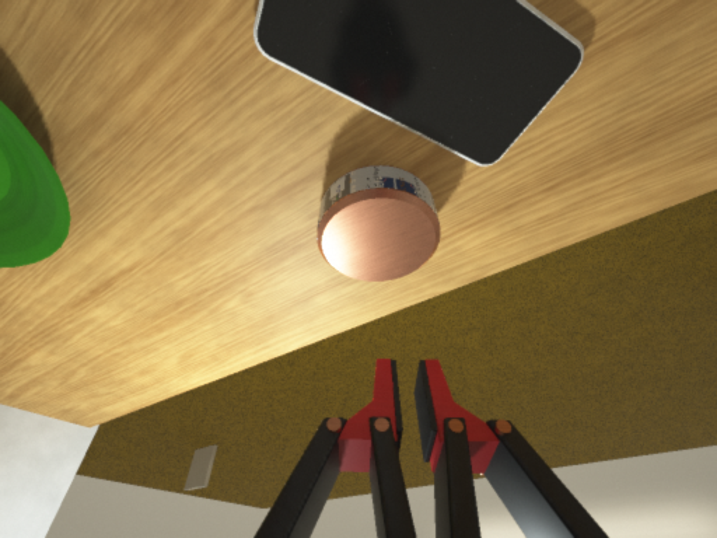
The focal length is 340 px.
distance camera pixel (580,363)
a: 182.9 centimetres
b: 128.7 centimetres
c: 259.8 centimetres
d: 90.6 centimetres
a
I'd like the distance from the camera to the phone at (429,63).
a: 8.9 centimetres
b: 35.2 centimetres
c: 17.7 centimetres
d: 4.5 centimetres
c
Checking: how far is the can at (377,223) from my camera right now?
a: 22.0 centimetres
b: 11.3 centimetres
a
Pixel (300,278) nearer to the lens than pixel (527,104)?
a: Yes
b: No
b
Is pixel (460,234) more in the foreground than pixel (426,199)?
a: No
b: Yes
a
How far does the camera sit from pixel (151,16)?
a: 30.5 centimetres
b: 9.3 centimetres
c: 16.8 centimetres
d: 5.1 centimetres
c
